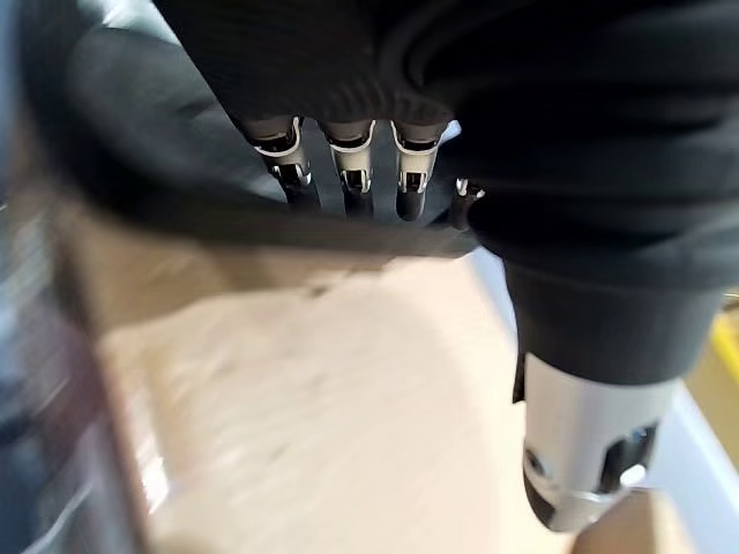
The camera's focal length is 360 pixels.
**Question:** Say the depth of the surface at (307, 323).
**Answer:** about 12.7 cm

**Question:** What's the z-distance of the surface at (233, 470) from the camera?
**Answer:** about 9.8 cm

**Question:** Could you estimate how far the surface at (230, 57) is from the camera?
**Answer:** about 6.5 cm

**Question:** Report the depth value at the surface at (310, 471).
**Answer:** about 10.8 cm

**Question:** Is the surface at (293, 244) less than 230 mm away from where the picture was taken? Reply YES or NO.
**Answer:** YES

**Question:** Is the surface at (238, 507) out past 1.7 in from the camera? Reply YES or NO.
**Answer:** YES

